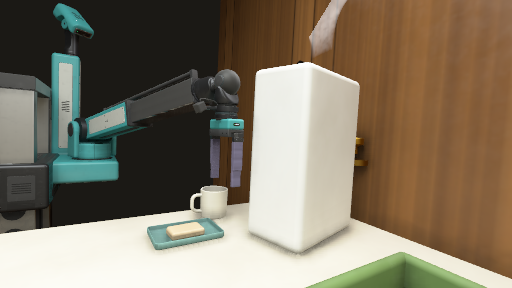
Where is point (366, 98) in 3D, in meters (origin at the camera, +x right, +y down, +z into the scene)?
(0.410, -0.169, 0.955)

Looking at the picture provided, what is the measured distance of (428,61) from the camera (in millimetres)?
778

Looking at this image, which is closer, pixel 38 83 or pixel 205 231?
pixel 205 231

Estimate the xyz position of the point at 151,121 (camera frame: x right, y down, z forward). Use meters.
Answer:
(-0.387, -0.083, 0.954)

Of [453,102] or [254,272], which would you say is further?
[453,102]

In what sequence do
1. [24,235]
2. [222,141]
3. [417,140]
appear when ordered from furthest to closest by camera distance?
1. [222,141]
2. [417,140]
3. [24,235]

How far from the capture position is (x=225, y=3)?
2.017 meters

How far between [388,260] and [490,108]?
0.499 meters

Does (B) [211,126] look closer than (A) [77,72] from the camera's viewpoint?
Yes

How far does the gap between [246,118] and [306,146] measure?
1143 mm

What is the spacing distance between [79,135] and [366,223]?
124.2cm

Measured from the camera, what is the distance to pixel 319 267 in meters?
0.570

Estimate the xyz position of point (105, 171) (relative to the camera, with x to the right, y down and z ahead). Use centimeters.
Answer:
(-65.9, 12.0, 112.9)

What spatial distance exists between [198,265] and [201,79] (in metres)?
0.489

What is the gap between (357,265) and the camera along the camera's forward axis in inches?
23.09

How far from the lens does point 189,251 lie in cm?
61.2

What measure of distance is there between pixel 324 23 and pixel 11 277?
1.270 meters

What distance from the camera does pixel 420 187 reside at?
0.793 meters

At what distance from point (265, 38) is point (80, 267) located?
4.593 ft

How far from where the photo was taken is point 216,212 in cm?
82.8

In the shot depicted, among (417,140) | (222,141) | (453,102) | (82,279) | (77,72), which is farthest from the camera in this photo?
(222,141)

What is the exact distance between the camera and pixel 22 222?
92.9 cm

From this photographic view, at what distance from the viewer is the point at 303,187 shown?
0.604 meters
